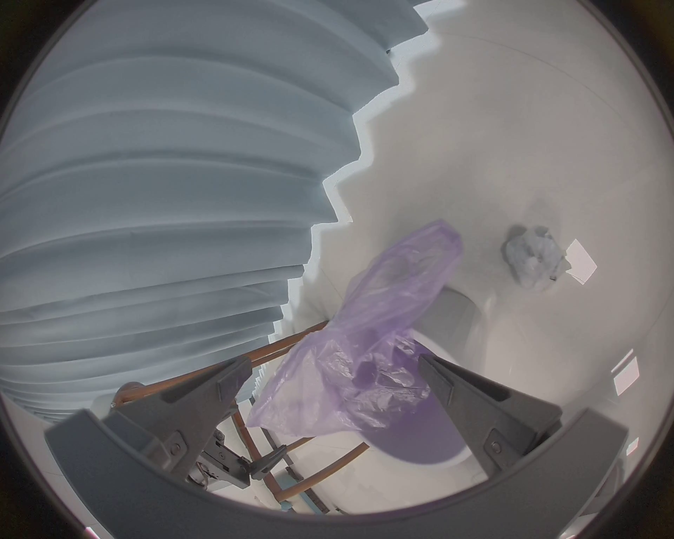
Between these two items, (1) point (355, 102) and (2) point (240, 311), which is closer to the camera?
(1) point (355, 102)

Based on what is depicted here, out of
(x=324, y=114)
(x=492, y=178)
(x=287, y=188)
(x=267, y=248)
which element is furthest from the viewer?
(x=267, y=248)

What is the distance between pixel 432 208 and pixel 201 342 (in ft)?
3.232

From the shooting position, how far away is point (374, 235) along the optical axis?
43.8cm

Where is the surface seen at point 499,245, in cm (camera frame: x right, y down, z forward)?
(28.0, -4.1, 24.5)

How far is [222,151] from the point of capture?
274 mm

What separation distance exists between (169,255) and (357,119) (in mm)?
571

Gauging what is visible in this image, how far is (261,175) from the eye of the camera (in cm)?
35.8

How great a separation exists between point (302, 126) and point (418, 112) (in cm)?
24.6

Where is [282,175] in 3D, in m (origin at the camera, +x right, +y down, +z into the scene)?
(-0.126, -0.223, 0.394)

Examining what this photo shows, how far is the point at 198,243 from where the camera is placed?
35.9 cm

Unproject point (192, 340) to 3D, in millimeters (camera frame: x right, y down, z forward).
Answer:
(-576, 284, 587)

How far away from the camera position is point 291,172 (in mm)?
408

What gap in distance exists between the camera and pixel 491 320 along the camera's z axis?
0.870 ft

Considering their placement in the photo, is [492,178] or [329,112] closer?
[492,178]

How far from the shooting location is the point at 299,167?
1.328 ft

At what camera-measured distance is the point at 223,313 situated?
54.2 centimetres

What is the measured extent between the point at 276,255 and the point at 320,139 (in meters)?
0.335

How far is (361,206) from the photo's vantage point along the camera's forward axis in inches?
17.69

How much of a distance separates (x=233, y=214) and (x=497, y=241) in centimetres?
48.4

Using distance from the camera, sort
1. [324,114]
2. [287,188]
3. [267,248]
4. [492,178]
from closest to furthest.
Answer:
1. [492,178]
2. [324,114]
3. [287,188]
4. [267,248]

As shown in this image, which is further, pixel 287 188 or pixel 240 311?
pixel 240 311

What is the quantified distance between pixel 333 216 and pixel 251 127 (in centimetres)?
29.5
